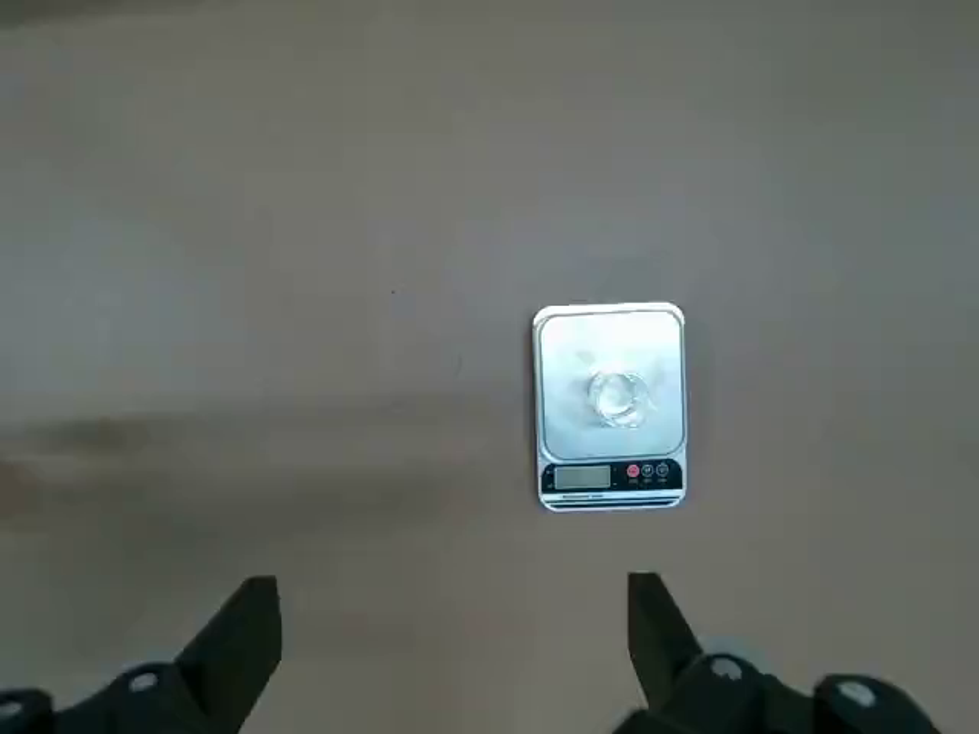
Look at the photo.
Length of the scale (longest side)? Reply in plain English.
The longest side of the scale is approximately 204 mm.
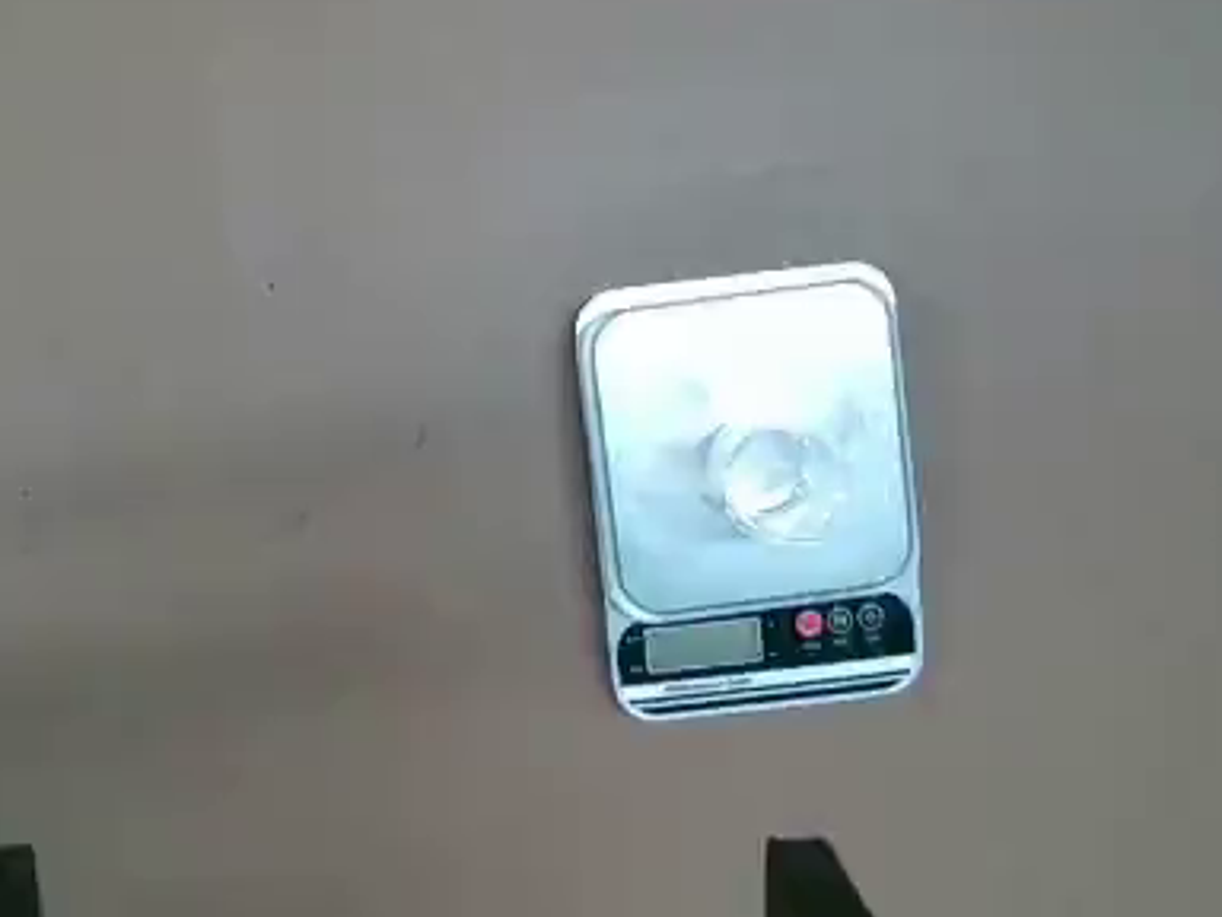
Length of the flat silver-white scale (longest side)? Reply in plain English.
The longest side of the flat silver-white scale is approximately 207 mm.
